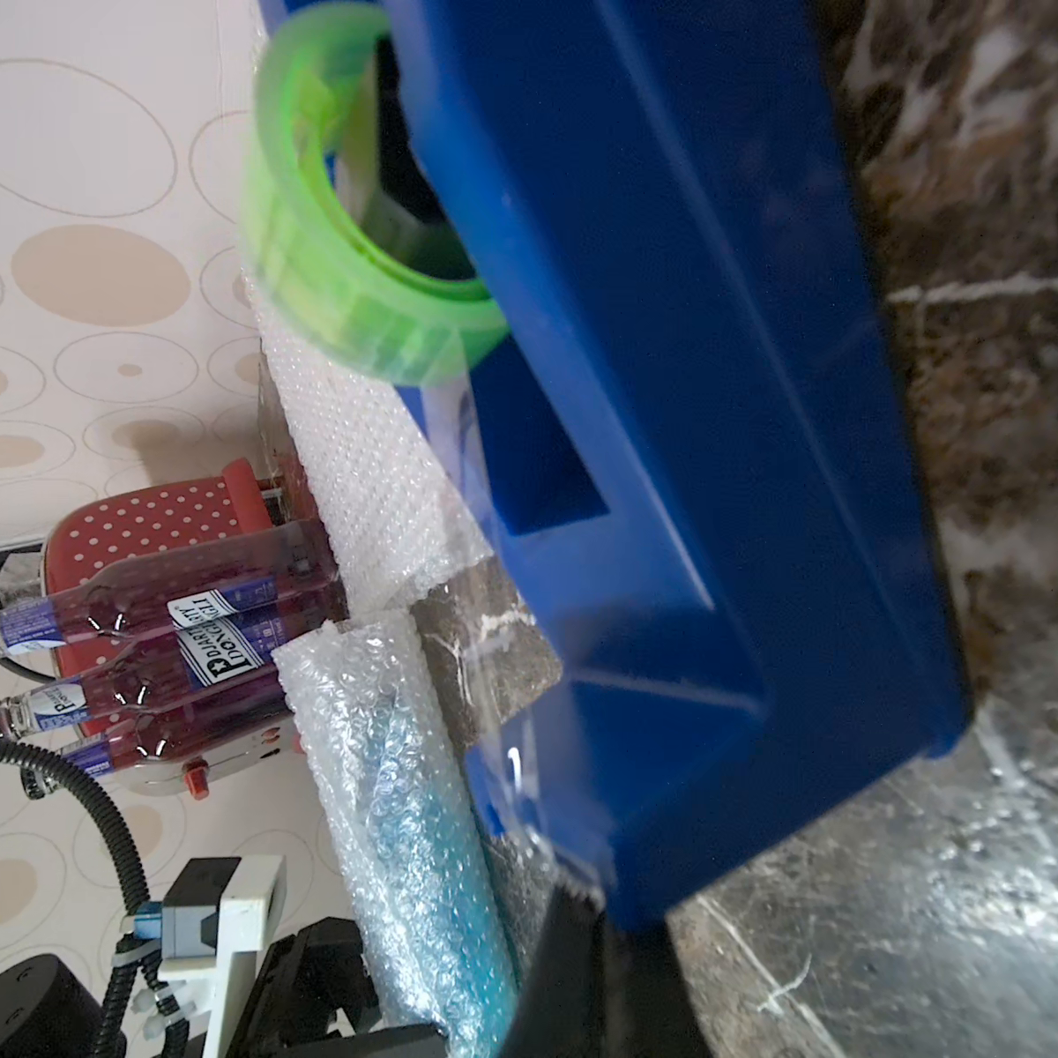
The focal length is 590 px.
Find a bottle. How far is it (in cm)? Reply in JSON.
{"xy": [163, 674], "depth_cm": 42.1}
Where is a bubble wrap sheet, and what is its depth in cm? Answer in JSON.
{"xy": [357, 685], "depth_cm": 28.8}
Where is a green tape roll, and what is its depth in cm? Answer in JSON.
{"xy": [398, 324], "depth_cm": 8.0}
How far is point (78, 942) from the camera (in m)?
0.646
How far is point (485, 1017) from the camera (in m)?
0.302
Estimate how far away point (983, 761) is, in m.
0.099
